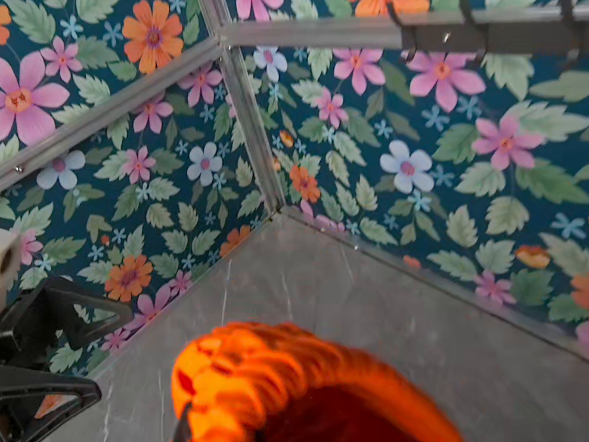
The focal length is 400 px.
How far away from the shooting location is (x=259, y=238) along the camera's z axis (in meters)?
0.895

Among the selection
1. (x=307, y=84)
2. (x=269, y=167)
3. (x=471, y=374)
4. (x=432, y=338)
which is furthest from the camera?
(x=269, y=167)

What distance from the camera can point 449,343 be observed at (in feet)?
2.120

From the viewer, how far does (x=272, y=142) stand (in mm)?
875

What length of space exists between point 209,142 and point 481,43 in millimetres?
536

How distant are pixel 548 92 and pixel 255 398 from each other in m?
0.502

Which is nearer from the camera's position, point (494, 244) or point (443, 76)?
point (443, 76)

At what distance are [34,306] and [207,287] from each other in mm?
524

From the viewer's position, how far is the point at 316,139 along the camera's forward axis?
769 millimetres

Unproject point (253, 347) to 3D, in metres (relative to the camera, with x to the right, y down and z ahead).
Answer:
(-0.010, 0.026, 0.090)

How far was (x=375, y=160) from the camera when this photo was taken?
700 mm

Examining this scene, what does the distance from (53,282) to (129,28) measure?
1.588 ft

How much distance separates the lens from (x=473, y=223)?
2.120ft

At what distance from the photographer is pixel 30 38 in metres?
0.530

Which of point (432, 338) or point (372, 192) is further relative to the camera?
point (372, 192)

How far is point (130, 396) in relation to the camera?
67.5 cm

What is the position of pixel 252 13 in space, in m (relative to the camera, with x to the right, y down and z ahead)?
(-0.075, -0.339, 0.675)

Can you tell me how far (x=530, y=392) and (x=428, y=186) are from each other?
0.275 meters

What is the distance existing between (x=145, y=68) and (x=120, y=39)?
0.066 meters

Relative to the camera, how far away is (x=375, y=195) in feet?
2.459

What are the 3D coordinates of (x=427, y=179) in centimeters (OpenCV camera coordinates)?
(19.1, -6.1, 65.5)

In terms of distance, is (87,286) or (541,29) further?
(87,286)

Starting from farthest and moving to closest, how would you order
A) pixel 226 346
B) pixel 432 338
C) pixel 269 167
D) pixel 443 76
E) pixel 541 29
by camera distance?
pixel 269 167, pixel 432 338, pixel 443 76, pixel 541 29, pixel 226 346
